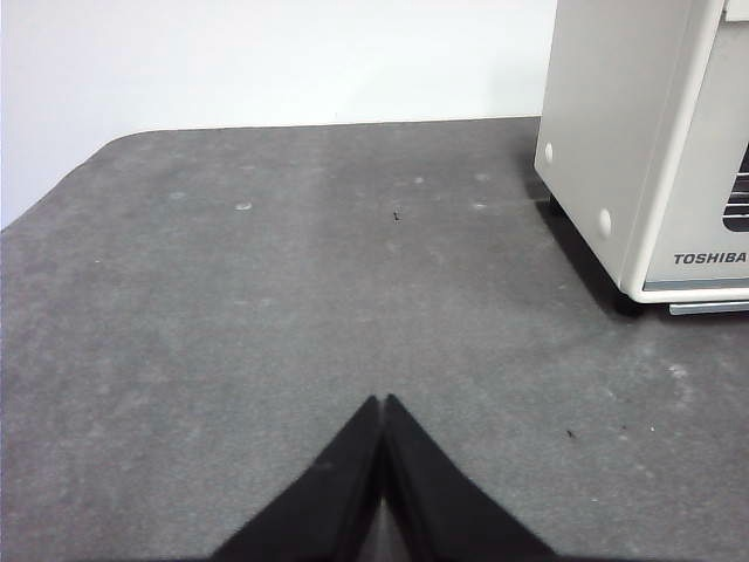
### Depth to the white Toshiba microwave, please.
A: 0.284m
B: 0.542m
A

